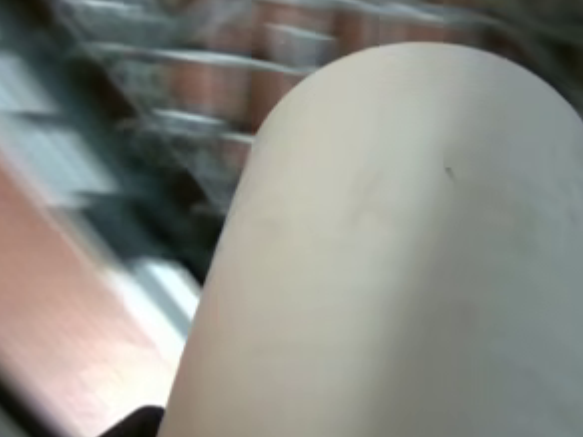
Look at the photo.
Q1. what depth is the spot at (x=560, y=172) at
Roughly is fine.
A1. About 4 inches

Q2. What's the depth to the spot at (x=370, y=350)? Roughly is fine.
A2. About 3 inches

Q3. Out of the spot at (x=222, y=328) and the spot at (x=360, y=36), which one is the farther away?
A3. The spot at (x=360, y=36)

Q4. What's the distance to the spot at (x=278, y=236) from the camera position? Roughly is fine.
A4. About 3 inches

Q5. Where along the depth axis is the spot at (x=356, y=248), counting from the camera? Roughly is fine.
A5. About 3 inches

Q6. So how far away from us is the spot at (x=442, y=392) in this picture? Roughly is fine.
A6. About 3 inches

